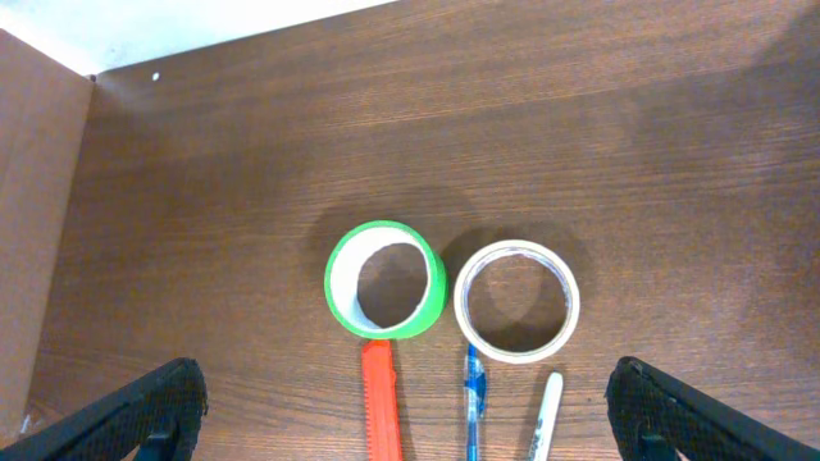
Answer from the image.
The white tape roll seen at (505, 249) lies at roughly 32.7 cm from the camera.
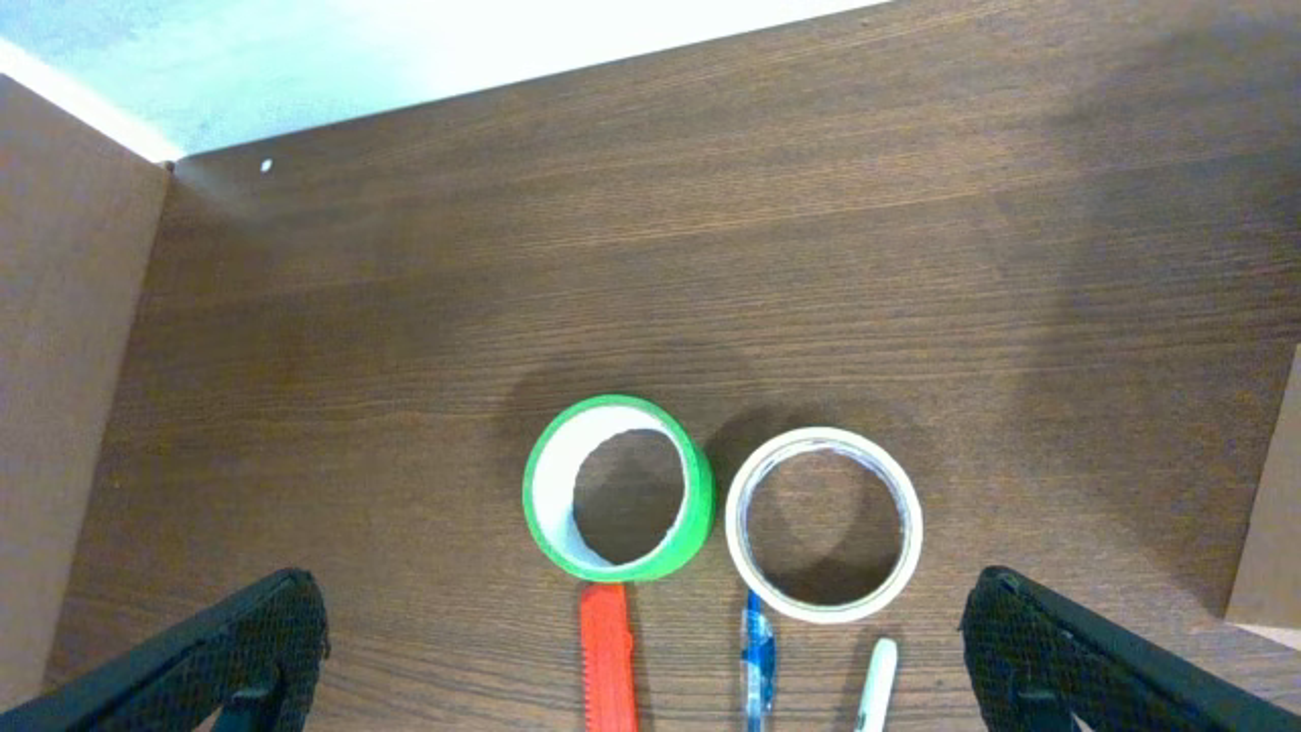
The green tape roll seen at (606, 415) lies at roughly 34.9 cm from the camera.
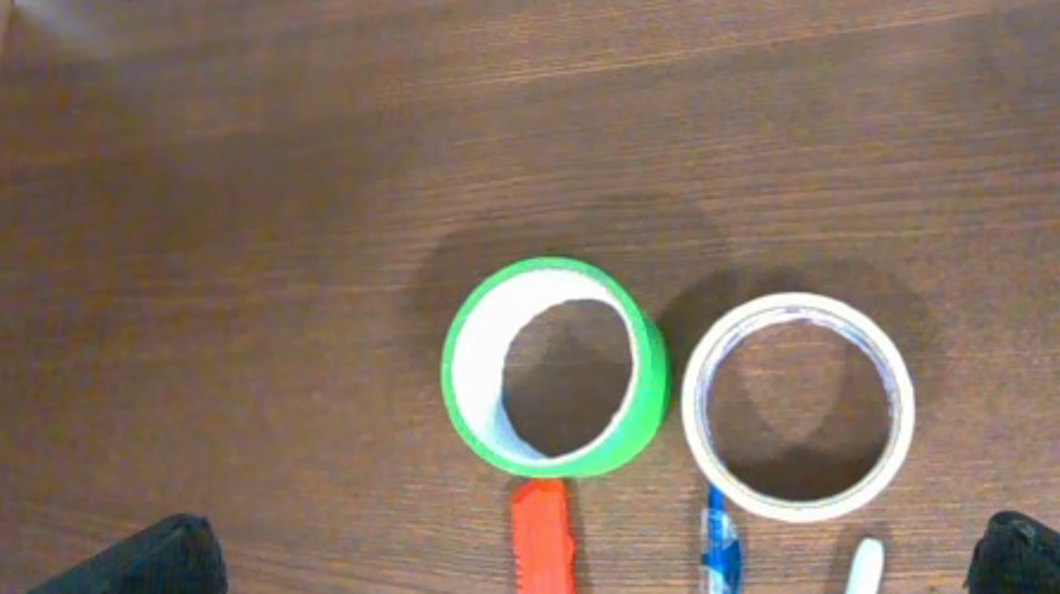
The green tape roll seen at (543, 281) lies at roughly 34.0 cm from the camera.
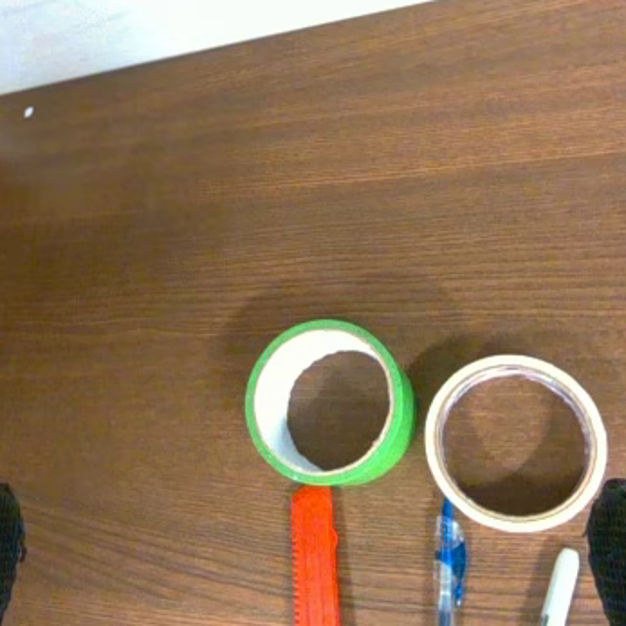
The white tape roll seen at (504, 365) lies at roughly 32.4 cm from the camera.
